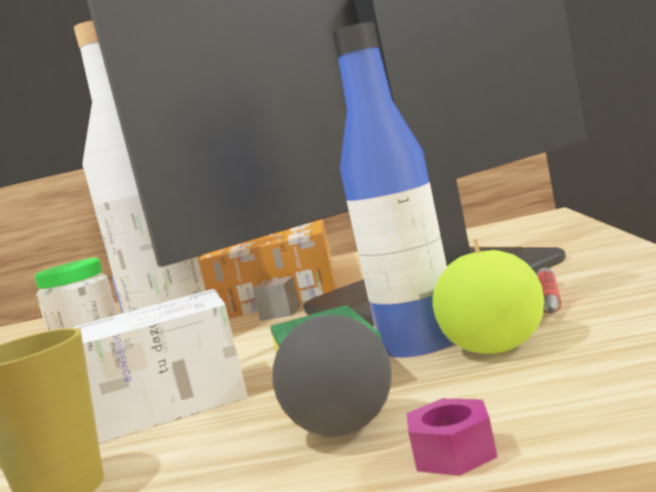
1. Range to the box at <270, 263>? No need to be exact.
The depth is 744 mm.
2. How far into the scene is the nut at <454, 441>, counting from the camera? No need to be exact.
Its depth is about 321 mm.
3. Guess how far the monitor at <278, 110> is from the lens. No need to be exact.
Approximately 593 mm.
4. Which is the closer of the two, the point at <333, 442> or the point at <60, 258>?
Pretty sure it's the point at <333, 442>.
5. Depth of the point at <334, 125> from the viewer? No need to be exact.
Estimated at 624 mm.
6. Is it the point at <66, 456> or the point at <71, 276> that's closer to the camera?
Closer: the point at <66, 456>
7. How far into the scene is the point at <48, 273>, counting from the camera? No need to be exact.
About 682 mm from the camera.
